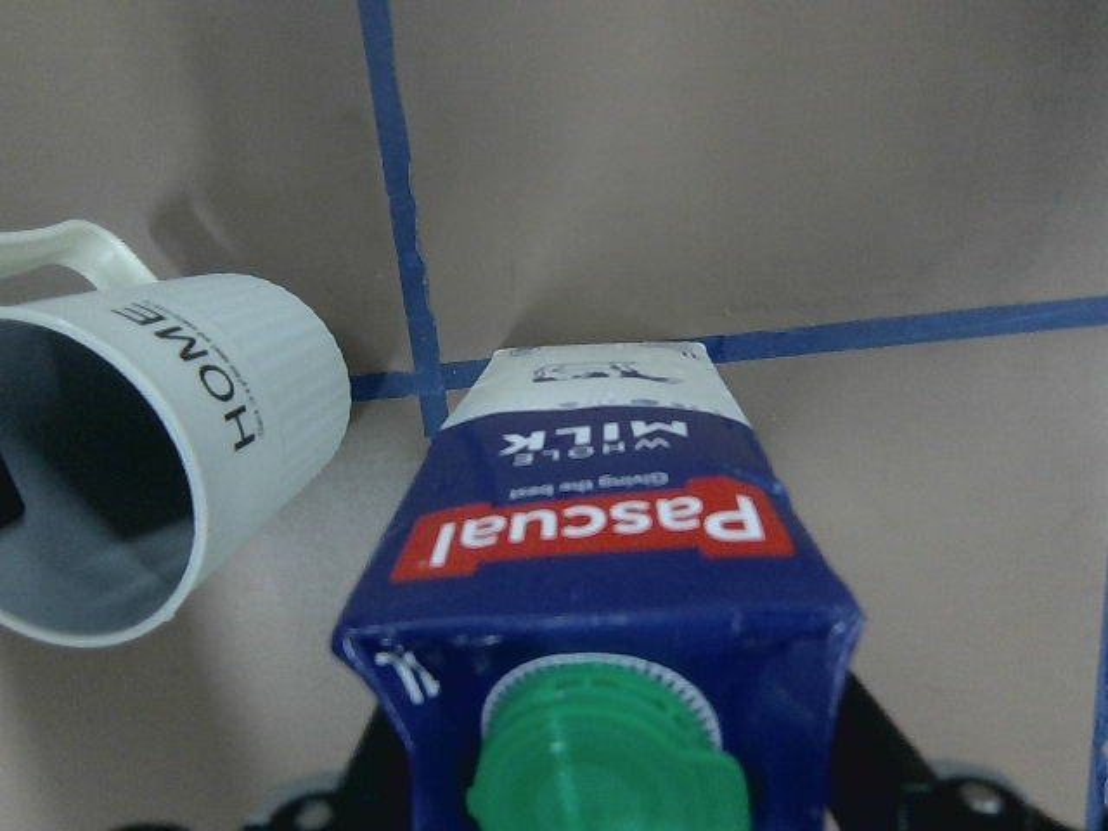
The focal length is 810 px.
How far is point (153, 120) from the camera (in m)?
0.274
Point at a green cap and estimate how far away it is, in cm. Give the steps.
Position in the image: (594, 748)
Opposite edges: (483, 747), (714, 747)
Size in the image = 714 - 483 = 231 px
Actual size ~ 2.9 cm
Depth = focal length * actual size / size in the image = 810 * 2.9 / 231 = 10.2 cm
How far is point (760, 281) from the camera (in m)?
0.275
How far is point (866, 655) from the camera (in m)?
0.310
